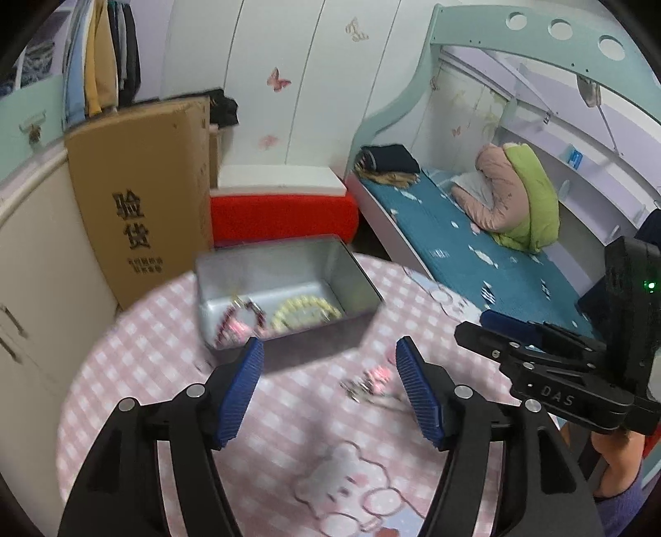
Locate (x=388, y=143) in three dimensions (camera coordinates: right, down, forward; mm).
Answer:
(362, -851, 1447)

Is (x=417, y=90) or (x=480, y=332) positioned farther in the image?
(x=417, y=90)

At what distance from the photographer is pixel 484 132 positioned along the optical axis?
4.897ft

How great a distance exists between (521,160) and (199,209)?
1629mm

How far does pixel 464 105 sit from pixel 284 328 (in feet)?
6.257

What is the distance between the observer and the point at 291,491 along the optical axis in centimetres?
14.2

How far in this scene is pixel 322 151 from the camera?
140.6cm

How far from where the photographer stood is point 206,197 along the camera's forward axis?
2.845 ft

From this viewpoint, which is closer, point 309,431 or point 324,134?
point 309,431

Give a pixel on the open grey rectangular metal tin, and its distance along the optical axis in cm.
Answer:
(343,272), 26.3 cm

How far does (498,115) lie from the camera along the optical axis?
139.1 cm

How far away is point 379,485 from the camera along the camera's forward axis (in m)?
0.155

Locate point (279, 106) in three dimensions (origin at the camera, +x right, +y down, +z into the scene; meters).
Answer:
(-0.286, -0.915, 1.134)

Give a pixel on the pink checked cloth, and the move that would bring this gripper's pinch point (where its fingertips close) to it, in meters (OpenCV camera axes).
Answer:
[135, 371], offset (-0.184, 0.054, 0.044)

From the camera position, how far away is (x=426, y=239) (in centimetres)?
101.5

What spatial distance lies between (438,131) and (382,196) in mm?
798

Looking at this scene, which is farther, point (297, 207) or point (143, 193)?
point (297, 207)

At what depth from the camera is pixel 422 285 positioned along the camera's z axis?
1.127 feet

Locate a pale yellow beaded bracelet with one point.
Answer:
[306,312]

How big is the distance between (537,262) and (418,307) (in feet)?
4.755
